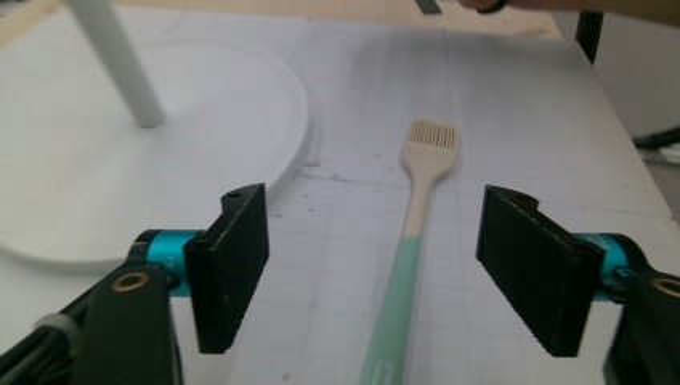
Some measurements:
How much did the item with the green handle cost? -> I can't tell its price from the photo.
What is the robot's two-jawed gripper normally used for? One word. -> Grasping
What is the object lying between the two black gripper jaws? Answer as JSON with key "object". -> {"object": "brush"}
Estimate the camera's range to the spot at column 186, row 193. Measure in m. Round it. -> 0.19
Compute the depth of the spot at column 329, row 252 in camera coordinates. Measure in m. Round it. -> 0.18
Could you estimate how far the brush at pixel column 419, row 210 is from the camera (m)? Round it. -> 0.19
